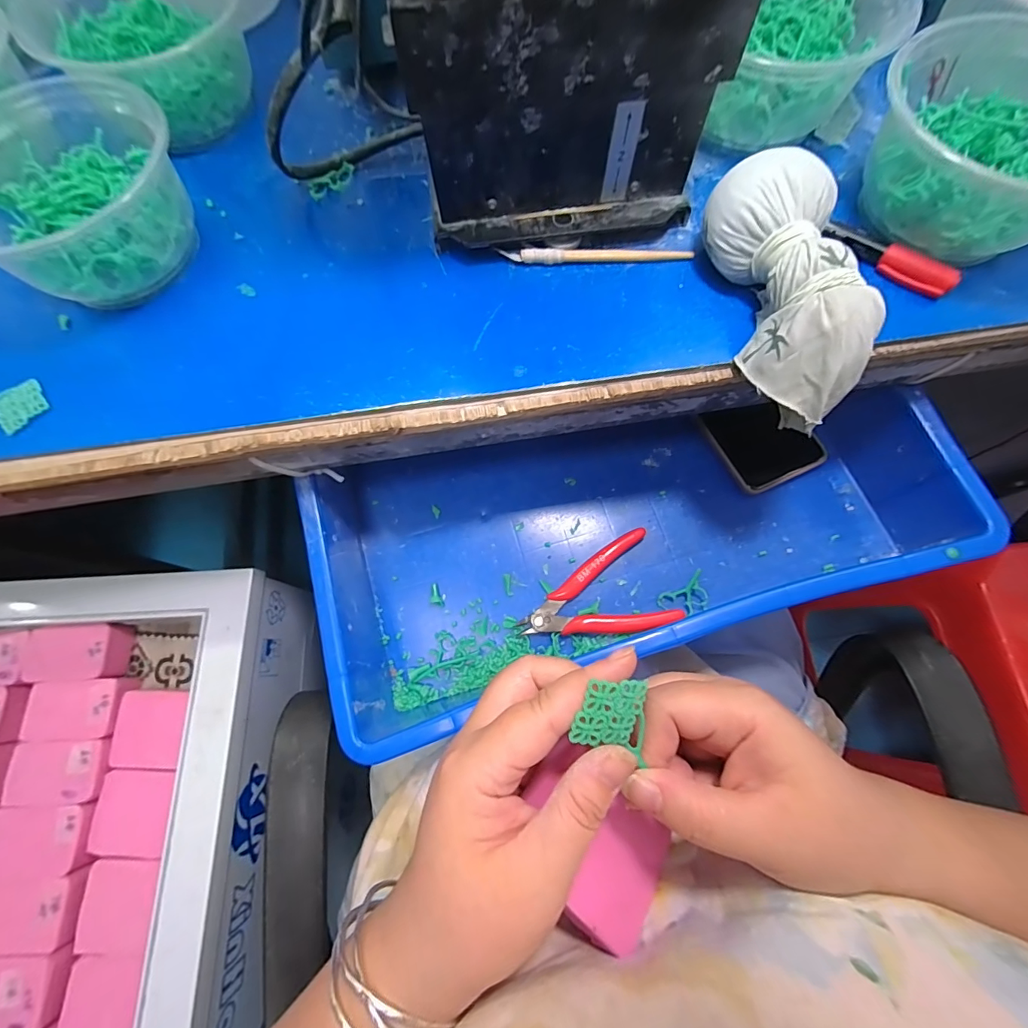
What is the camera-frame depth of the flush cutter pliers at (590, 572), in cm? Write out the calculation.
Edge pixels: (522, 624), (685, 612)
Actual span across the view ≈ 12.6 cm
Span in the image = √((685 − 522)² + (624 − 612)²) = 163 px
Focal length ≈ 440 px
Distance = focal length × actual span / span in the image = 440 × 12.6 / 163 = 34.0 cm
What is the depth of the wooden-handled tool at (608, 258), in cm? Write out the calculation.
Edge pixels: (503, 257), (693, 257)
Actual span across the view ≈ 11.7 cm
Span in the image = 693 − 503 = 190 px
Distance = focal length × actual span / span in the image = 440 × 11.7 / 190 = 27.1 cm
